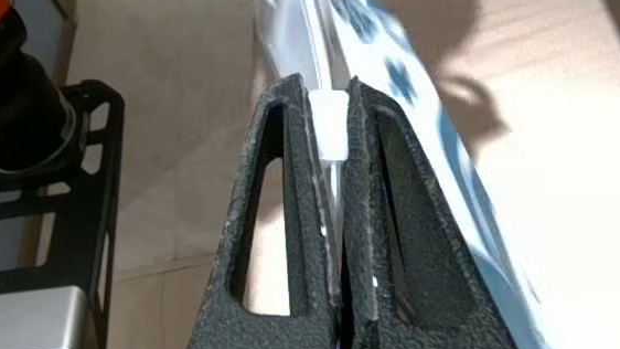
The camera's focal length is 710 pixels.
1. Say the depth of the point at [489, 2]. A rough figure will do.
0.42 meters.
2. Report the depth value at the point at [12, 46]. A rough figure will do.
0.55 meters.
3. Out of the point at [570, 192] and the point at [205, 81], which one is the farther away?
The point at [205, 81].
4. Estimate the camera's range to the point at [220, 81]. A rough figure will do.
1.69 meters.
5. Work out how far the point at [587, 59] is from the camera's viewpoint. A rough figure will do.
0.38 meters.
6. Checking: how far is the point at [191, 189] from my camera right now? A rough figure will do.
1.52 meters.
